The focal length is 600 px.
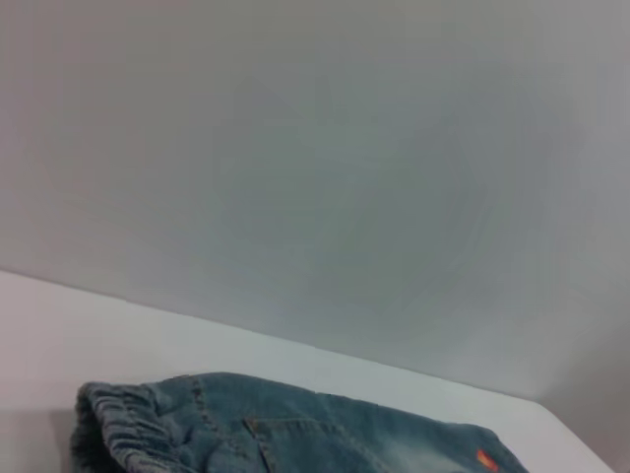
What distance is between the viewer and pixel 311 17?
0.395 meters

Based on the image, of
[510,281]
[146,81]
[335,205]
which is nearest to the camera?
[146,81]

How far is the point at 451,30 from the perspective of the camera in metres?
0.452

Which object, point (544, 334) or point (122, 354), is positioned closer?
point (122, 354)

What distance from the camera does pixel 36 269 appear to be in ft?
1.355

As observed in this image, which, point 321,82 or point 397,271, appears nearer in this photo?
point 321,82

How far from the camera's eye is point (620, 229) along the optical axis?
73.1cm

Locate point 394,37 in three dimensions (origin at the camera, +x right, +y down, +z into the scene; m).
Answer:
(0.062, -0.145, 0.433)

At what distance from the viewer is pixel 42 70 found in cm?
34.3

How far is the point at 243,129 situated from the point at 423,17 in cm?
15.3

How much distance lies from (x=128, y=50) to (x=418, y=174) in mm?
267

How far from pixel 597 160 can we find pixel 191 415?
492 mm

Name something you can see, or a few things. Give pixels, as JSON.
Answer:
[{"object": "waist", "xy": [119, 425]}]

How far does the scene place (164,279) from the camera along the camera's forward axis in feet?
1.517

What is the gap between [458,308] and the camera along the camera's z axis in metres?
0.667

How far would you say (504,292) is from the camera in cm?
69.0

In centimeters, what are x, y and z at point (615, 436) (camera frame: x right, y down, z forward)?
(58.5, 37.4, 115.3)

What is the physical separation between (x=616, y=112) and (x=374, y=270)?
291mm
